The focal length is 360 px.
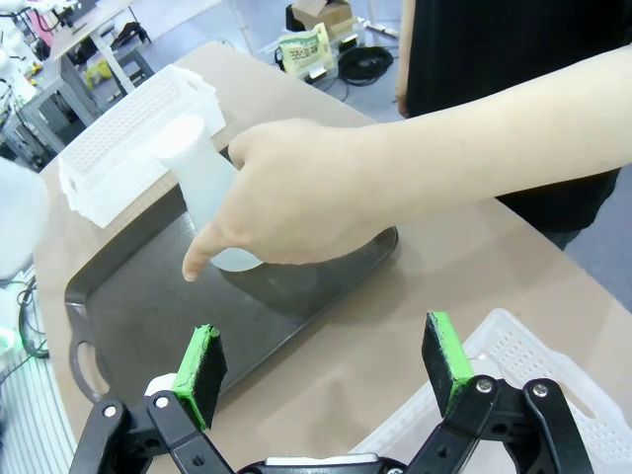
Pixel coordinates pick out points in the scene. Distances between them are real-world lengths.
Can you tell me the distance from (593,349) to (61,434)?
840 millimetres

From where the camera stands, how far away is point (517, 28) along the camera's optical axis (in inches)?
10.49

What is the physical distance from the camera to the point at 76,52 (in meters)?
3.418

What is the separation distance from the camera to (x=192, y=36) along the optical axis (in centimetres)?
294.7

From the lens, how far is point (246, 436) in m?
0.313

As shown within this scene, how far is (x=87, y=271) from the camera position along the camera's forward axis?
438 mm

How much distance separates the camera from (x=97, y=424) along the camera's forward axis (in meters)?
0.079

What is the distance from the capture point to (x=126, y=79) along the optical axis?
195.6cm

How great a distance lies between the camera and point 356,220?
18.2cm

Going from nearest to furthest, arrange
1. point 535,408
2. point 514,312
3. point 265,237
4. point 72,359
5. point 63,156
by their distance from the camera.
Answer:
point 535,408
point 265,237
point 514,312
point 72,359
point 63,156

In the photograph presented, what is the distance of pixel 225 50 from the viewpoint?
72.5 centimetres

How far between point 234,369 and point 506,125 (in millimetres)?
326

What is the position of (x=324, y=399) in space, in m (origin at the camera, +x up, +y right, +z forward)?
(-0.144, 0.006, 0.318)

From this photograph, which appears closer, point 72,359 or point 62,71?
point 72,359

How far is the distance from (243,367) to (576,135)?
0.347 meters

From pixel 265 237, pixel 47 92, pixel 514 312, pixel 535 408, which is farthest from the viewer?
pixel 47 92

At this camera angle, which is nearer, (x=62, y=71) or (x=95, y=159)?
(x=95, y=159)

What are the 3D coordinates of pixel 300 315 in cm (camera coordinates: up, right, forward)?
(-7.0, -1.8, 36.5)

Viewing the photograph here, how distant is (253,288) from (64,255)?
14.99 inches

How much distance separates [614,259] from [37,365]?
1902mm

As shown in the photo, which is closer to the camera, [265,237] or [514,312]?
[265,237]

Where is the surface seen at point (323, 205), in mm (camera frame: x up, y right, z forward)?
(21, 3, 177)

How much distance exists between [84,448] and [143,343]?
0.358 m
